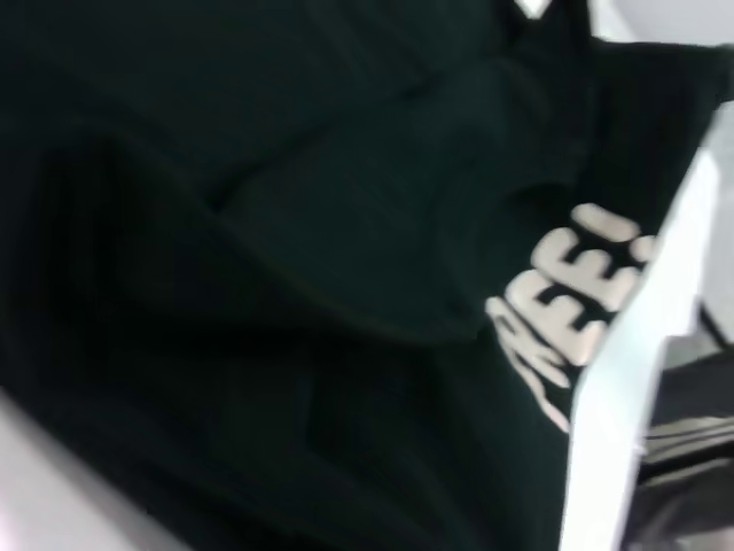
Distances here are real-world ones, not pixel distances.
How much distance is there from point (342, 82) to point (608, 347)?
0.215 m

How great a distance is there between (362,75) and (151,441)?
0.697 ft

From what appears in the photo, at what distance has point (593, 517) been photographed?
313mm

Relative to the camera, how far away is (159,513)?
0.183 metres

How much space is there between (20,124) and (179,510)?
0.377 feet

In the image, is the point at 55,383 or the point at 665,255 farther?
the point at 665,255

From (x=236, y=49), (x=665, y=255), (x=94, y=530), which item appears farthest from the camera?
(x=665, y=255)

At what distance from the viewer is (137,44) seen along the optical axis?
244 mm

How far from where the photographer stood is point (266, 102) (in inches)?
10.87

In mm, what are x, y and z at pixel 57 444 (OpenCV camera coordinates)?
(-72, 40, 170)

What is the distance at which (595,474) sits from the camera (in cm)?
33.1

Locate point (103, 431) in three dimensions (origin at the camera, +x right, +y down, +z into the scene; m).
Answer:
(-0.064, 0.038, 0.176)

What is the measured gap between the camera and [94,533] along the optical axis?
16.6cm

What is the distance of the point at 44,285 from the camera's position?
0.182 m

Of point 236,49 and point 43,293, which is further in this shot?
point 236,49

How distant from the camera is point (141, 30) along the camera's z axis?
0.249 meters

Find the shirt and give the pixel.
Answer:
[288, 231]

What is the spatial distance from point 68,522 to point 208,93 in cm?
15.6
